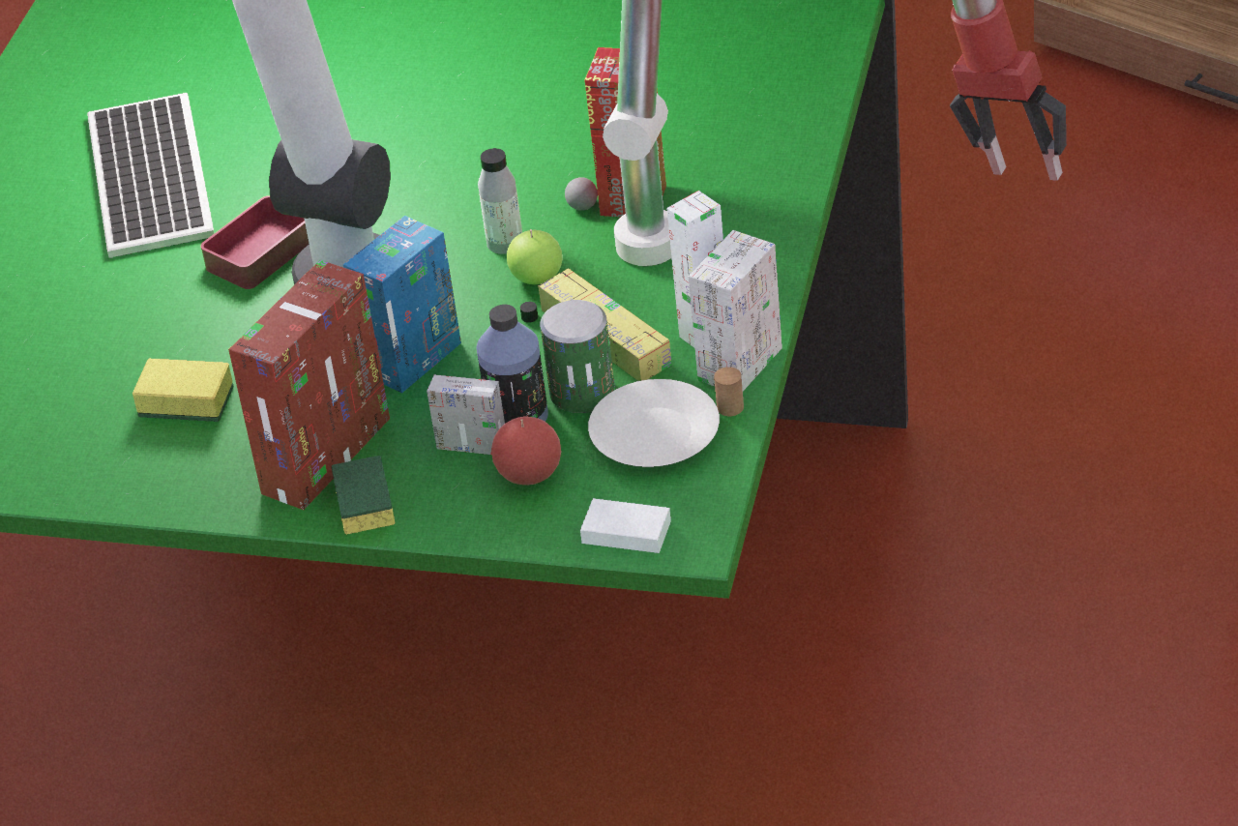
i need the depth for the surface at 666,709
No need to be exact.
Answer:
Around 4.1 m.
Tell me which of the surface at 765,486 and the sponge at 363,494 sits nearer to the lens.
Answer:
The nearer one is the sponge at 363,494.
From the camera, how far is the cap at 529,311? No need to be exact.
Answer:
Approximately 3.5 m.
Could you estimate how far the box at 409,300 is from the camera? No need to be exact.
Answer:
Estimated at 3.4 m.
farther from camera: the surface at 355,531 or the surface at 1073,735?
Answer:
The surface at 1073,735 is more distant.
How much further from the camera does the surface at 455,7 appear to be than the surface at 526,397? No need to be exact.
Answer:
By about 0.7 m.
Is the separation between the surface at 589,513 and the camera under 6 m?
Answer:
yep
